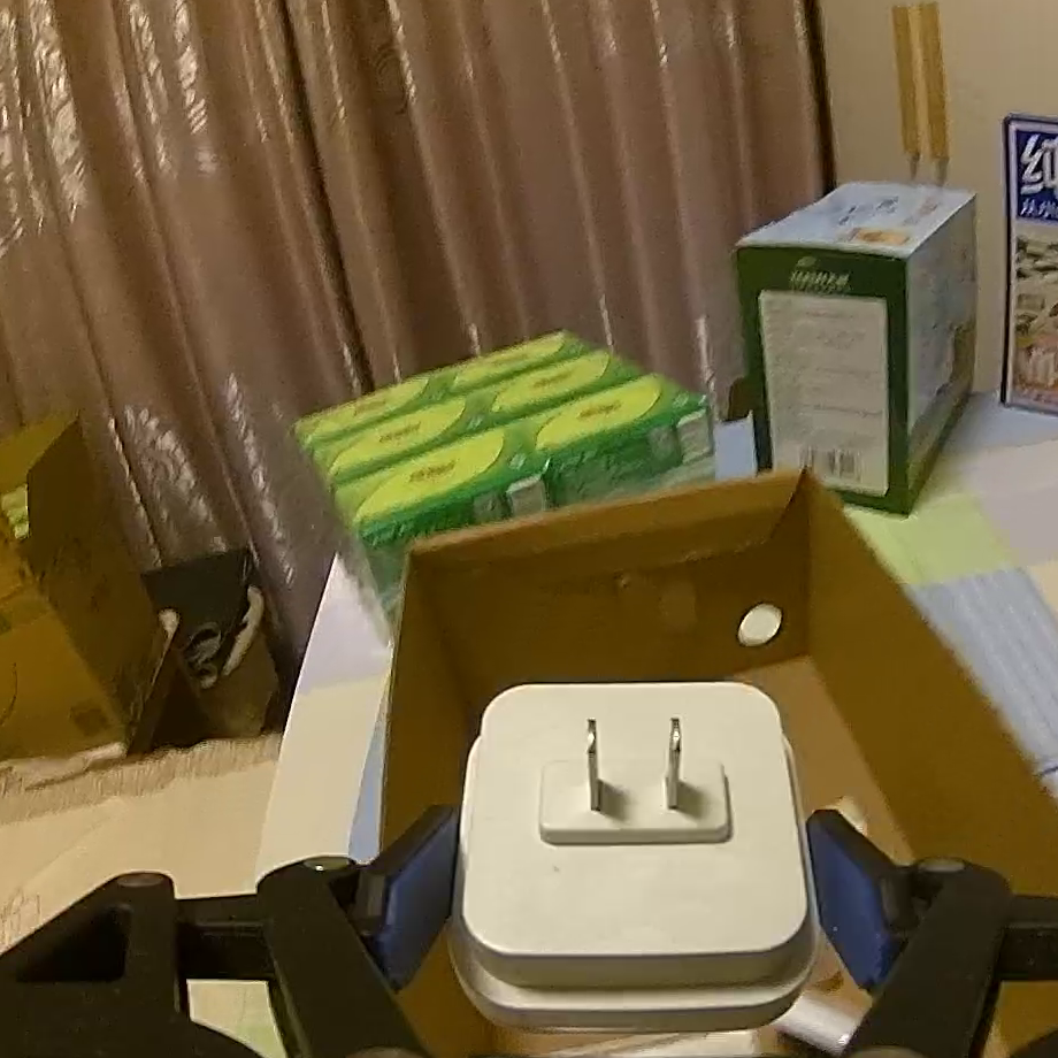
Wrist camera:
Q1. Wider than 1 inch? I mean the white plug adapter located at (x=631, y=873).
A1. yes

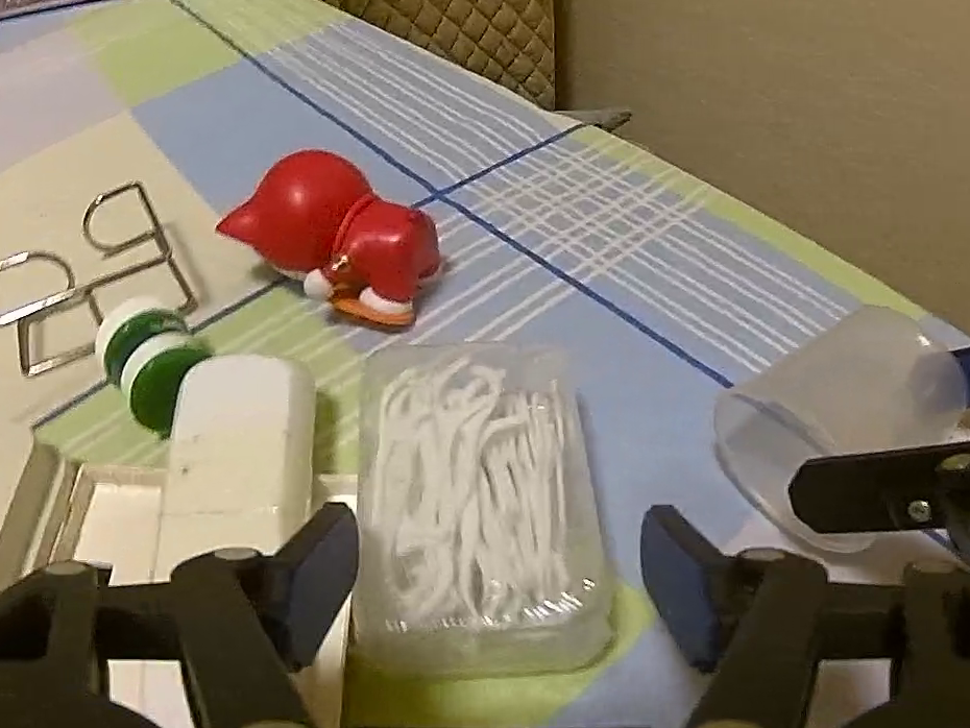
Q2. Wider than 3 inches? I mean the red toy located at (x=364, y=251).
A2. no

